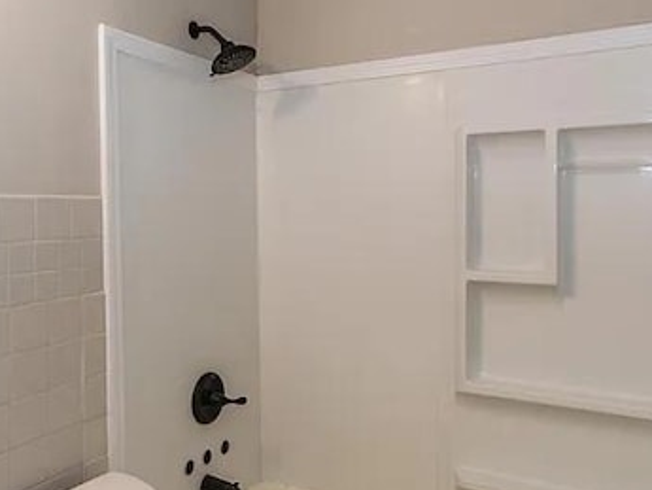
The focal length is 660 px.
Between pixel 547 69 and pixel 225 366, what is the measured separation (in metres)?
1.36

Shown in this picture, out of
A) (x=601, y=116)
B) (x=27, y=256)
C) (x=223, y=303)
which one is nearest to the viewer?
(x=27, y=256)

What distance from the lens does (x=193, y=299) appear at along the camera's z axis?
2032 millimetres

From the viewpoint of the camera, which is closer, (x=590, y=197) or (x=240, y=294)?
(x=590, y=197)

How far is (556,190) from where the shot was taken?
1876mm

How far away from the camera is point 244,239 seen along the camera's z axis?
230 cm

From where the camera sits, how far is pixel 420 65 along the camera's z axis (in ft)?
6.85

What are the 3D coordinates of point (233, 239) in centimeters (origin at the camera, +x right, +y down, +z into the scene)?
(-32, -2, 223)

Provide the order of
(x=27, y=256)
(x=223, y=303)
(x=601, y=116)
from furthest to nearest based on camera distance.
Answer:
(x=223, y=303)
(x=601, y=116)
(x=27, y=256)

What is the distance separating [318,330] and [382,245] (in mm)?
383

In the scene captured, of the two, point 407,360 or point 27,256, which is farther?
point 407,360

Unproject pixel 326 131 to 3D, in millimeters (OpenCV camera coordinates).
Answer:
(-5, -389, 2243)

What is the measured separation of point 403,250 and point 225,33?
3.07 ft

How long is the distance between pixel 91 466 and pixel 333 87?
4.57 ft

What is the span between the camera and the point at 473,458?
208cm

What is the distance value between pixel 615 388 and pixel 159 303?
129 cm

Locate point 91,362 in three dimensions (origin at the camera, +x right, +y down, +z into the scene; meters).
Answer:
(-0.60, 0.30, 1.64)

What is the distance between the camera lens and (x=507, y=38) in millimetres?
1979

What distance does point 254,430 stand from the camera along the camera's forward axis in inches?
93.2

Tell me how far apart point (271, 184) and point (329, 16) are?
613 millimetres

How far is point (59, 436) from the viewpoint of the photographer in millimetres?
1554

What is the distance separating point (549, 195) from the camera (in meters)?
1.89

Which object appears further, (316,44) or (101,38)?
(316,44)
